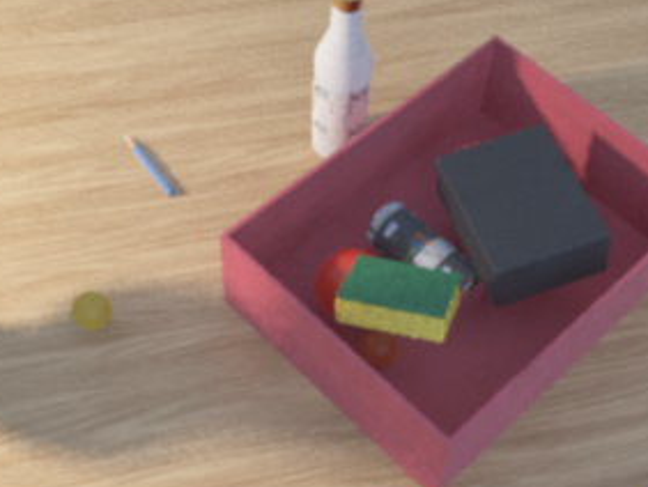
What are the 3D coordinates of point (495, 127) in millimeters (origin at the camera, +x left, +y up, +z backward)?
(-202, 136, -1317)

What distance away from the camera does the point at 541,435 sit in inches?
43.20

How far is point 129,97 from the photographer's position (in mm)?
1327

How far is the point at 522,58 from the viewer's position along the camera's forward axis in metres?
1.22

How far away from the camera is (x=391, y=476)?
1.07 m

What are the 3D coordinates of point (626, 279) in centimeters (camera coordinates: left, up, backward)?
(-28.9, -3.4, -106.2)

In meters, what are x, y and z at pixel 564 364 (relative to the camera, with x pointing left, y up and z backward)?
(-0.239, -0.120, -1.102)

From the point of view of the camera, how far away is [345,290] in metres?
1.04

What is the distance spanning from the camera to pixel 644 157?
116.2 centimetres

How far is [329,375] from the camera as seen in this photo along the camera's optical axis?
107.2cm

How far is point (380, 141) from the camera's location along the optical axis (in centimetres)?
118.7

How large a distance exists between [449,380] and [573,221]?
0.659ft

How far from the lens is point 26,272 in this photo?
118.6cm
